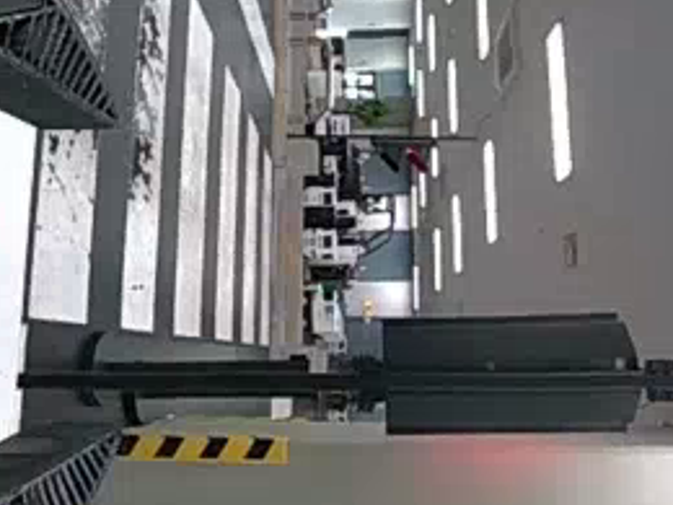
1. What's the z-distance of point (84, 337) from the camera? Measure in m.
Roughly 2.236 m from the viewpoint.
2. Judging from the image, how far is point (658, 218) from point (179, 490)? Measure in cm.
Approximately 267.9 cm.
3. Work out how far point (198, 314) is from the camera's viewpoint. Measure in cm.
That's 360.4 cm.
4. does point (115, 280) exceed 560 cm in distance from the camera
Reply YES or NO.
NO
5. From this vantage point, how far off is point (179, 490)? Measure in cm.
It's about 229.1 cm away.
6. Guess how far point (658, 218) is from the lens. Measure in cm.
Somewhere near 294.9 cm.
